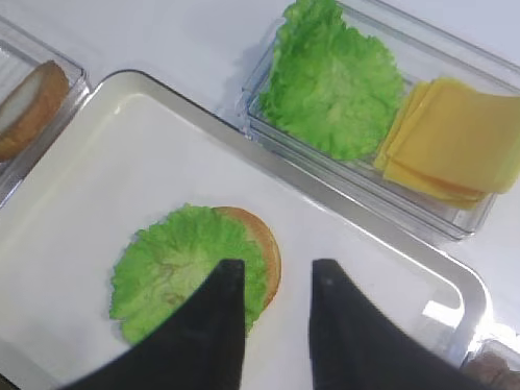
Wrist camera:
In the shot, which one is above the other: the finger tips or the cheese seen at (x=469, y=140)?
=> In the shot, the cheese seen at (x=469, y=140) is above the finger tips.
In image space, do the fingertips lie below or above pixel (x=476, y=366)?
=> The fingertips appear above pixel (x=476, y=366) in the photo.
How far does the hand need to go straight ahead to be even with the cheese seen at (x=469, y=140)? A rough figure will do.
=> Roughly 26 cm.
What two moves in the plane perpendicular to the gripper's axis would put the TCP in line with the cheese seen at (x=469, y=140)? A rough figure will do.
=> The gripper should go 14 cm to the right and 4 cm down.
